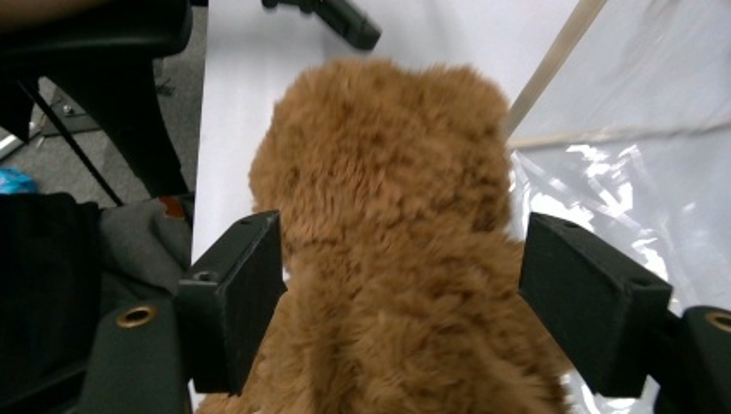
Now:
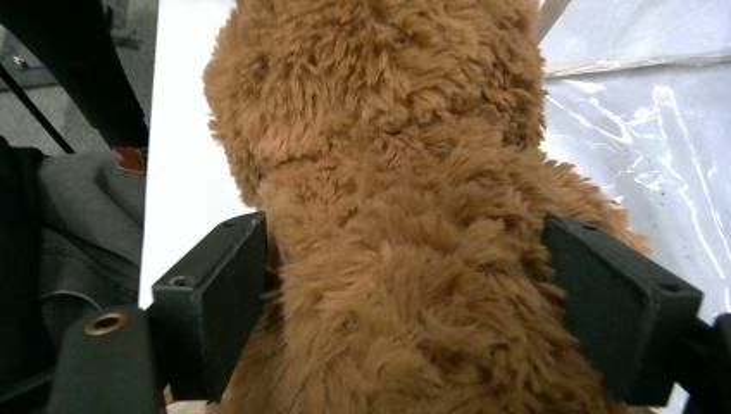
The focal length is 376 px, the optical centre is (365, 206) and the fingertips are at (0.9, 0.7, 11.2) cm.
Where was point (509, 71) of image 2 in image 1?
[478, 173]
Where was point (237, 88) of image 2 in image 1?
[275, 188]
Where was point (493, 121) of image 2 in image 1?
[464, 213]
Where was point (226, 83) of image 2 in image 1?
[268, 183]
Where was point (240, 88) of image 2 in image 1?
[278, 188]
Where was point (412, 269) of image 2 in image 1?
[397, 332]
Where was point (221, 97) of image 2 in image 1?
[263, 192]
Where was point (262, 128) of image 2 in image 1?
[294, 217]
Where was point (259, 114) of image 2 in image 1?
[292, 208]
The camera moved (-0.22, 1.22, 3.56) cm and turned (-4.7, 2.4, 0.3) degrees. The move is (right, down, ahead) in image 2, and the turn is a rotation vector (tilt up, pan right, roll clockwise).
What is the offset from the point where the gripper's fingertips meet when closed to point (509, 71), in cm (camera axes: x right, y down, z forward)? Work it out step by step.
In image 1: (478, 173)
Lens distortion: small
Without the rotation = (478, 173) rotated by (4.7, -2.4, -0.3) degrees = (462, 142)
Disparity in y = 142 − 71 = 71 px
Pixels from centre = 142 − 206 = -64 px
Depth = (focal length × move down − pixels from centre × move ahead) ÷ disparity = (376 × 1.22 − (-64) × 3.56) ÷ 71 = (458.72 − (-227.84)) ÷ 71 = 686.56 ÷ 71 = 9.7 cm
Right of the camera = (x − centre x) × depth ÷ focal length = (509 − 365) × 9.7 ÷ 376 = 3.7 cm
Down from the camera = (y − centre y) × depth ÷ focal length = (71 − 206) × 9.7 ÷ 376 = -3.5 cm
From the fingertips = (right, down, depth) − fingertips = (3.7, -3.5, 9.7) − (0.9, 0.7, 11.2) = (2.8, -4.2, -1.5) cm
If I closed now, would that point be between the fingertips? no
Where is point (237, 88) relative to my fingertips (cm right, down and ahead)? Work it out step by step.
In image 1: (275, 188)
Lens distortion: small
Without the rotation = (275, 188) rotated by (4.7, -2.4, -0.3) degrees = (257, 157)
Disparity in y = 157 − 88 = 69 px
Pixels from centre = 157 − 206 = -49 px
Depth = (focal length × move down − pixels from centre × move ahead) ÷ disparity = (376 × 1.22 − (-49) × 3.56) ÷ 69 = (458.72 − (-174.44)) ÷ 69 = 633.16 ÷ 69 = 9.2 cm
Right of the camera = (x − centre x) × depth ÷ focal length = (237 − 365) × 9.2 ÷ 376 = -3.1 cm
Down from the camera = (y − centre y) × depth ÷ focal length = (88 − 206) × 9.2 ÷ 376 = -2.9 cm
From the fingertips = (right, down, depth) − fingertips = (-3.1, -2.9, 9.2) − (0.9, 0.7, 11.2) = (-4.0, -3.6, -2.0) cm
If I closed now, would that point be between the fingertips? no
